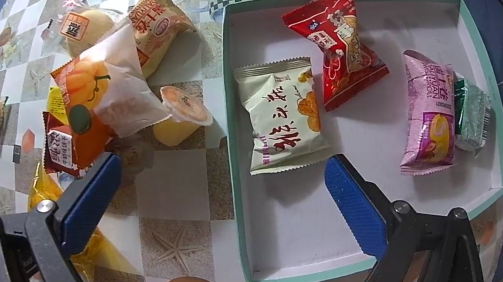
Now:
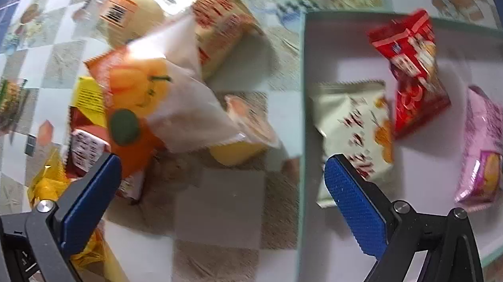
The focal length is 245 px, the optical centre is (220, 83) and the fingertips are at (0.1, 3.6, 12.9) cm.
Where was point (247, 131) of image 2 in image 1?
[174, 112]
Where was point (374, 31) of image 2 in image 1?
[288, 13]
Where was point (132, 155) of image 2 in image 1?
[90, 142]
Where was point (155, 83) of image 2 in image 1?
[98, 81]
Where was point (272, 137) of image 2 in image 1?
[203, 117]
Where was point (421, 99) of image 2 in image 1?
[343, 69]
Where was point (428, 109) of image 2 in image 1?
[360, 78]
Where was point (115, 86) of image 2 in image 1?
[70, 88]
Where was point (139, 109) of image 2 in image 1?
[88, 103]
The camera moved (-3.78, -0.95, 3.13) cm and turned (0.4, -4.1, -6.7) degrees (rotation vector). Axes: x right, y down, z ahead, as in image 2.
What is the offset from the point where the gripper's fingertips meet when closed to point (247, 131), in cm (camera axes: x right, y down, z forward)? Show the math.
In image 1: (174, 112)
Lens distortion: small
Corrected for the turn = (174, 112) rotated by (-0.4, 4.1, 6.7) degrees = (189, 109)
Shift in x = 189 - 247 = -58 px
Pixels from centre = 189 - 220 = -31 px
Depth = (focal length × move right - pixels from centre × move ahead) / shift = (245 × (-3.78) - (-31) × 3.13) / (-58) = (-926.1 - (-97.03)) / (-58) = -829.07 / (-58) = 14.3 cm
Right of the camera = (x - centre x) × depth / focal length = (247 - 220) × 14.3 / 245 = 1.6 cm
Down from the camera = (y - centre y) × depth / focal length = (131 - 83) × 14.3 / 245 = 2.8 cm
Offset = (right, down, depth) - fingertips = (1.6, 2.8, 14.3) - (0.1, 3.6, 12.9) = (1.5, -0.8, 1.4) cm
Would the fingertips close on that exact spot? no
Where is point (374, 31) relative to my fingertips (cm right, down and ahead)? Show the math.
In image 1: (288, 13)
Lens distortion: too large to triangulate
Depth ≈ 15.1 cm
Right of the camera ≈ 11.2 cm
Down from the camera ≈ -3.8 cm
Offset = (right, down, depth) - fingertips = (11.2, -3.8, 15.1) - (0.1, 3.6, 12.9) = (11.1, -7.4, 2.2) cm
Would the fingertips close on that exact spot? no
